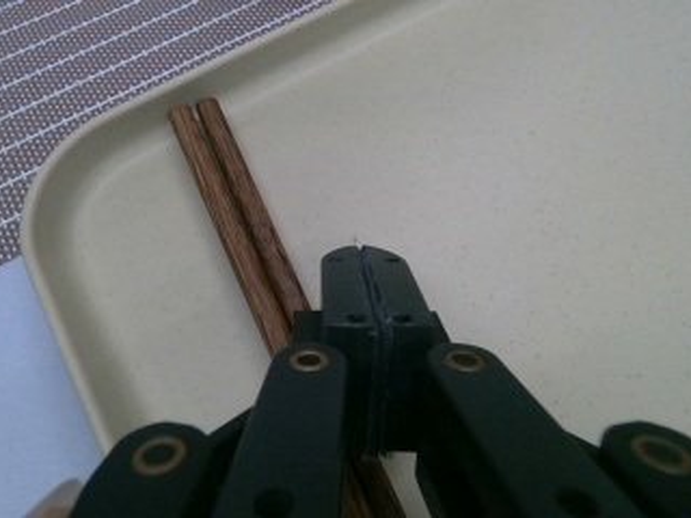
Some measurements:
The wooden chopsticks @ (238, 221) and the surface at (417, 398) are 2.6 inches apart.
The camera is separated from the surface at (640, 100) by 5.7 inches.
As the crow flies, the surface at (538, 454) to the surface at (100, 117) is 5.0 inches.
Between the wooden chopsticks @ (238, 221) and the surface at (538, 454), the nearer to the camera turns out to be the surface at (538, 454).
Comparing how far the surface at (100, 117) and the surface at (417, 398) are from the camera, the farther is the surface at (100, 117).
